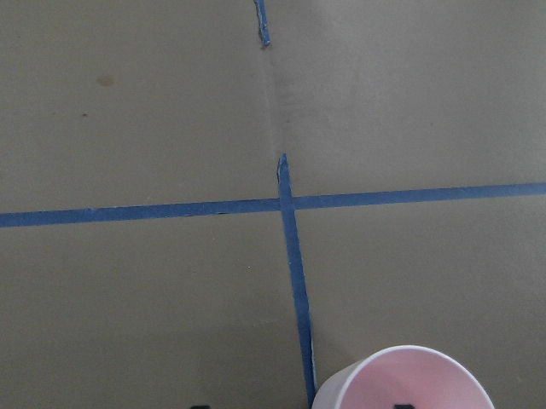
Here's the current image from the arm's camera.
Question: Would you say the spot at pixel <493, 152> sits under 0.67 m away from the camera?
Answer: Yes

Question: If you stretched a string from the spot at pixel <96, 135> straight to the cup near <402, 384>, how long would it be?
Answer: ~0.267 m

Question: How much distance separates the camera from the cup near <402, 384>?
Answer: ~0.242 m

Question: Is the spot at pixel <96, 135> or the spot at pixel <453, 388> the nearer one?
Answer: The spot at pixel <453, 388>

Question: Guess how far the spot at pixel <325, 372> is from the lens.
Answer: ~0.249 m

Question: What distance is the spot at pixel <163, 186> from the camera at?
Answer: ~0.281 m

